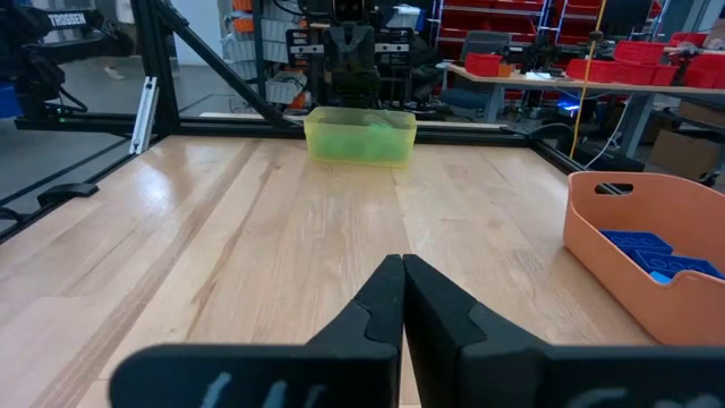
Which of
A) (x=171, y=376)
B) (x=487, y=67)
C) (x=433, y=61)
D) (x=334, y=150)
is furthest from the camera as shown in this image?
(x=433, y=61)

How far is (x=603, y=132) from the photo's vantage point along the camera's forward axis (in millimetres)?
3271

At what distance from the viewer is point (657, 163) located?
122.07 inches

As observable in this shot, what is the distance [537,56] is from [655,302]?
8.684 ft

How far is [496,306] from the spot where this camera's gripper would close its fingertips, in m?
0.25

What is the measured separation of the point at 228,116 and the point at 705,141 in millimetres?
3536

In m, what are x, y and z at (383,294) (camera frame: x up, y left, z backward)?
(-0.019, -0.004, -0.078)

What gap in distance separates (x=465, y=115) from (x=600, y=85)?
45.07 inches

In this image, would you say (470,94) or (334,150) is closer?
(334,150)

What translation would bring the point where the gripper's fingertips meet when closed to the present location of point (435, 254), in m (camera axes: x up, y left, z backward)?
(-0.032, -0.065, -0.278)

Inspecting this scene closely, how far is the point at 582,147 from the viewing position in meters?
3.07

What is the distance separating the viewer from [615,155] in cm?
277.9

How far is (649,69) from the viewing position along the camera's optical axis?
2.23m

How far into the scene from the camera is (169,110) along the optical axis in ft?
2.27

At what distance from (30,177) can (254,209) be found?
225.8 cm

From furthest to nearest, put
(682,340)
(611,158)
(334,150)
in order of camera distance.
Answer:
1. (611,158)
2. (334,150)
3. (682,340)

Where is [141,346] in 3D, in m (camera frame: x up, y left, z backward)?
(-0.101, 0.161, -0.263)

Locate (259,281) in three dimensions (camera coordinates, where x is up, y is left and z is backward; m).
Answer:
(-0.068, 0.094, -0.333)

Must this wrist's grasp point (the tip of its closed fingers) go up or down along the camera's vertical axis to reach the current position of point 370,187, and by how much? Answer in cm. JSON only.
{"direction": "up", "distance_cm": 4.6}

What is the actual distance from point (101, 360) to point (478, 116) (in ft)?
10.28

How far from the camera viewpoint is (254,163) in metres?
0.59

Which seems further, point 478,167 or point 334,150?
point 478,167

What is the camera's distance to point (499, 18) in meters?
3.55

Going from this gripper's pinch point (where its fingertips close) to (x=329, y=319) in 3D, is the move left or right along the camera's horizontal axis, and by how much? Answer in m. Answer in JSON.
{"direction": "left", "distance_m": 0.039}

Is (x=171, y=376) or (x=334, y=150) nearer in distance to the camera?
(x=171, y=376)

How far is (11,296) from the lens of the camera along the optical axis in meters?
0.30

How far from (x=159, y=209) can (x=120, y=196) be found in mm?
68
